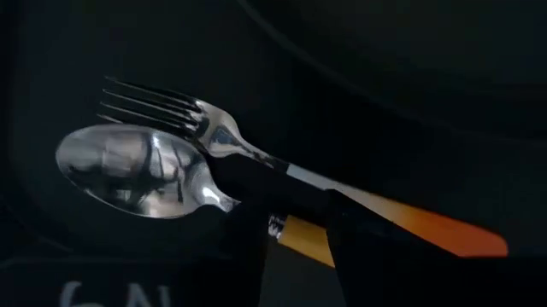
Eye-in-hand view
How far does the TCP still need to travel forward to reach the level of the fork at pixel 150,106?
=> around 29 mm
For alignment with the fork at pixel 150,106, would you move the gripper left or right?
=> left
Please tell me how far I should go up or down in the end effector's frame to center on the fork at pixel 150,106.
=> 34 mm up
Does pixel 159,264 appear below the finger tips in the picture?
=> yes
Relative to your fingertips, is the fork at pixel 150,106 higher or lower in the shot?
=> higher
